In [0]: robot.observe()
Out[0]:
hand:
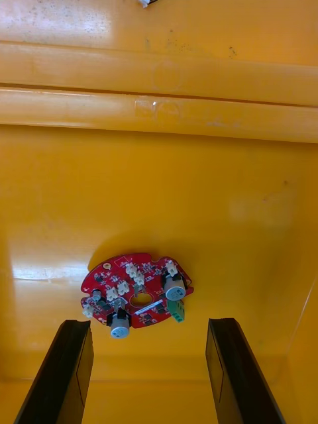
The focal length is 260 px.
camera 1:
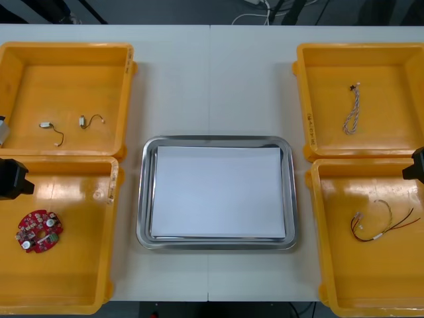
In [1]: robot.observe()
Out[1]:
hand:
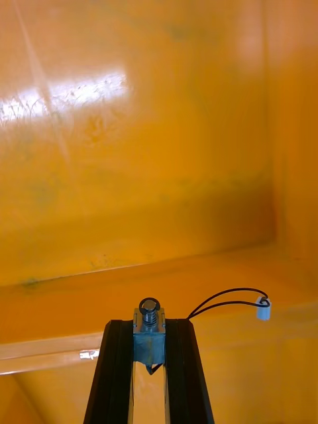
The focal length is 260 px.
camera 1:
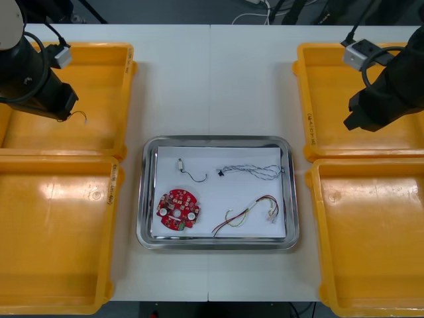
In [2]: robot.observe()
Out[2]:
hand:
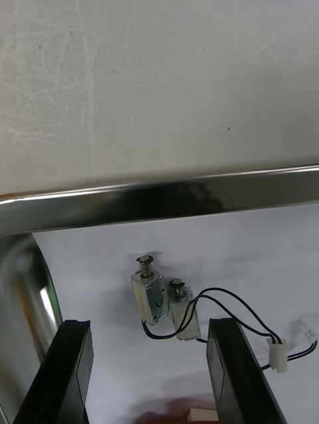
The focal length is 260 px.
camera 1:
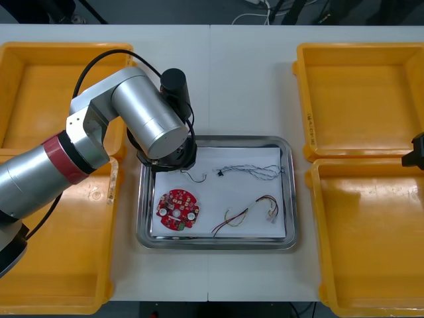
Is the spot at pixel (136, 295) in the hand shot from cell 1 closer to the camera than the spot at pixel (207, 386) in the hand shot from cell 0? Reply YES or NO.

YES

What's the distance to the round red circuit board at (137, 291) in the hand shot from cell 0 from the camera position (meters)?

approximately 0.216 metres

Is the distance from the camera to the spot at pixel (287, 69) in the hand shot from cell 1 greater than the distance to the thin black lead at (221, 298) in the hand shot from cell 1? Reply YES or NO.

NO

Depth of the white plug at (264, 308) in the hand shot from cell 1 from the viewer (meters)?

approximately 0.166 metres

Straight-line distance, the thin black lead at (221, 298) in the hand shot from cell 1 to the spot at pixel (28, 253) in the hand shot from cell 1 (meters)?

approximately 0.170 metres

